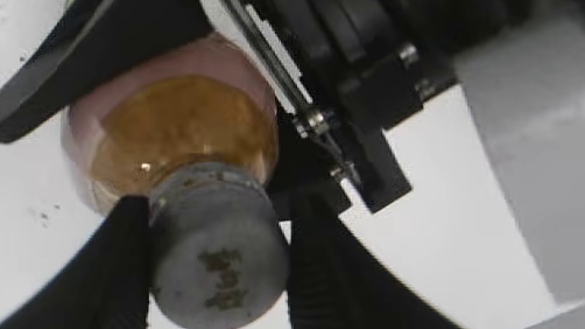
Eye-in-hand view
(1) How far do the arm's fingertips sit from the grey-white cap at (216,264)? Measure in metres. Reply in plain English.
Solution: Straight-line range from the fingertips to the grey-white cap at (216,264): 0.014 m.
